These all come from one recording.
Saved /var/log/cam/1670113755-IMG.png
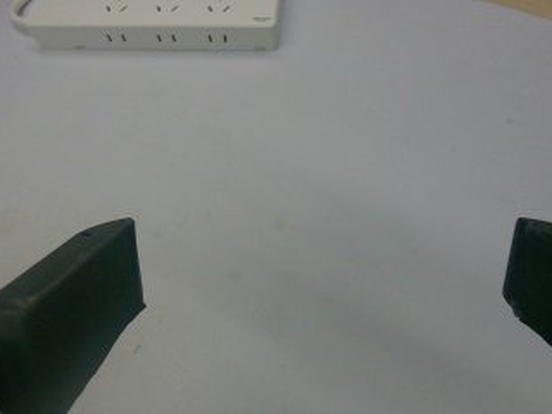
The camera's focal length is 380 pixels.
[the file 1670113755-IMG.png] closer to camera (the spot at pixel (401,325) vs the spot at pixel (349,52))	spot at pixel (401,325)
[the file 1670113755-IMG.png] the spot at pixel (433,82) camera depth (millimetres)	289
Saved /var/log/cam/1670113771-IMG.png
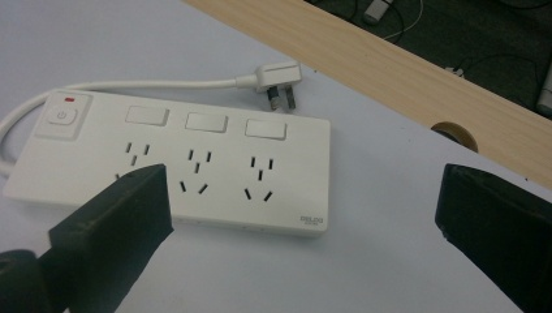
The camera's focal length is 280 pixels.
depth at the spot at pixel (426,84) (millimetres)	295
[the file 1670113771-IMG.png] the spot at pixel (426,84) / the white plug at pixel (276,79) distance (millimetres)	175
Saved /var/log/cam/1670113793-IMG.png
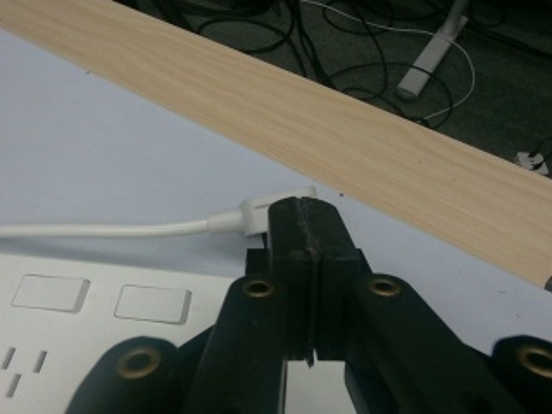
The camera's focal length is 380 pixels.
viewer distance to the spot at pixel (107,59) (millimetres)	307
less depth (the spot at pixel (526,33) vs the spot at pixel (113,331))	spot at pixel (113,331)
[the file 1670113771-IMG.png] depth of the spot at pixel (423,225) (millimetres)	214
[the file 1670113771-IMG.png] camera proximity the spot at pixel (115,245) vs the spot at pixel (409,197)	spot at pixel (115,245)
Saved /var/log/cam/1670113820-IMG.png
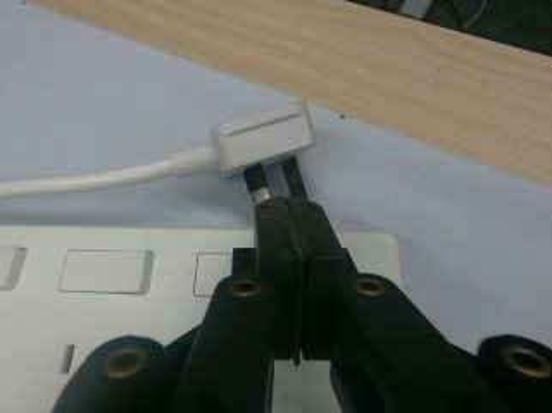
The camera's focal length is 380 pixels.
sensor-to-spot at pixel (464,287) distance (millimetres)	138
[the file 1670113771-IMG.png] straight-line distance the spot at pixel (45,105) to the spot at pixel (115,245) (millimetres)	199
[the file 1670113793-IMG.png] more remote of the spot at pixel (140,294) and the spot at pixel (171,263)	spot at pixel (171,263)
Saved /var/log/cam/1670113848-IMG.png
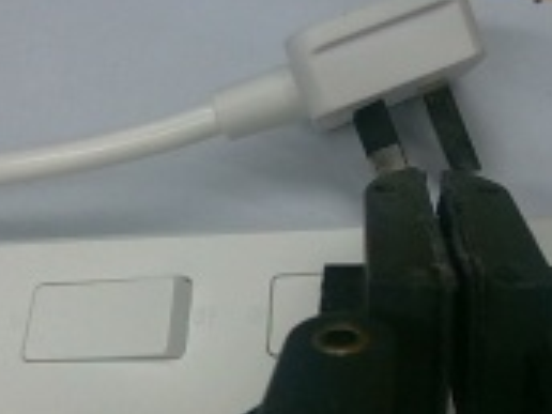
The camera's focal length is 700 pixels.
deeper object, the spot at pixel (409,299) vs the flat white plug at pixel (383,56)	flat white plug at pixel (383,56)
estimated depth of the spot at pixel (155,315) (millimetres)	124
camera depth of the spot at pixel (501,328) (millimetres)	72
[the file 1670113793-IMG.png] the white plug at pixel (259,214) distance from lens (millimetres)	169
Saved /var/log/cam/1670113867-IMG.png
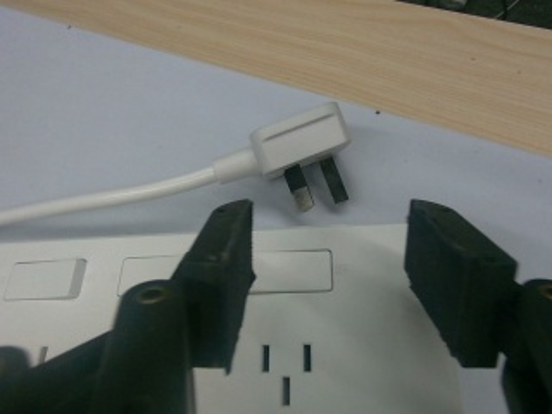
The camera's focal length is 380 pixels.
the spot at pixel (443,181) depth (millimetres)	152
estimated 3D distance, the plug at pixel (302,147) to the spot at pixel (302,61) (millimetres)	111
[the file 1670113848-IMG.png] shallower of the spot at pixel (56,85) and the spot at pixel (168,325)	spot at pixel (168,325)
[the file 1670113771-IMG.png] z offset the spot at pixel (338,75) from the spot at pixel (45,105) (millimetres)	88
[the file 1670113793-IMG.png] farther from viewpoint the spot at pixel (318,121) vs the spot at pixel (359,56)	spot at pixel (359,56)
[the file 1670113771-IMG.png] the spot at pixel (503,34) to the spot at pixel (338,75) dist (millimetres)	1383
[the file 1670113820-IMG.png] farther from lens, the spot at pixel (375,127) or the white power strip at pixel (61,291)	spot at pixel (375,127)
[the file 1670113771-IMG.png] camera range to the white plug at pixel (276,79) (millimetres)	221
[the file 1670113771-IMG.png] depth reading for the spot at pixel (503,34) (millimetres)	1221
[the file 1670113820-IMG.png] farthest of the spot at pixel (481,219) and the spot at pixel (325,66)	spot at pixel (325,66)
